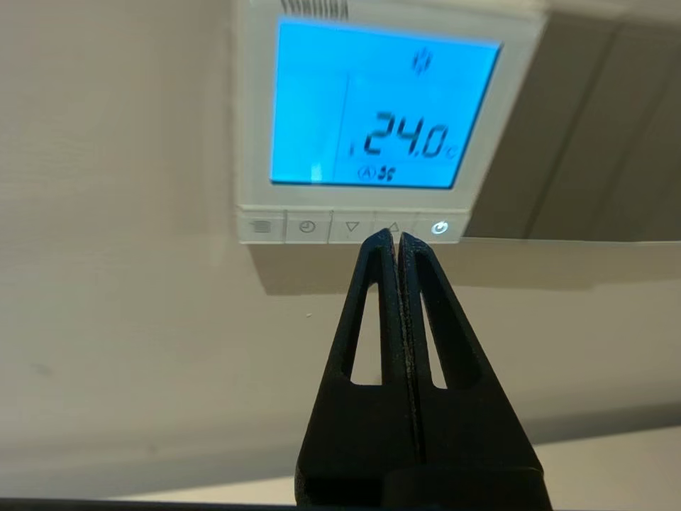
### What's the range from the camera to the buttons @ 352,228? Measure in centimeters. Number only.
17.2

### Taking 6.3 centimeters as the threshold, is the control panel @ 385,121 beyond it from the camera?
Yes.

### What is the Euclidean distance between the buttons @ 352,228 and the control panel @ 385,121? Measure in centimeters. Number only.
4.2

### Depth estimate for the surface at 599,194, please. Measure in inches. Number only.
7.3

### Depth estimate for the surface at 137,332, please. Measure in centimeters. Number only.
21.0

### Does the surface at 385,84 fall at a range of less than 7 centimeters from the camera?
No.

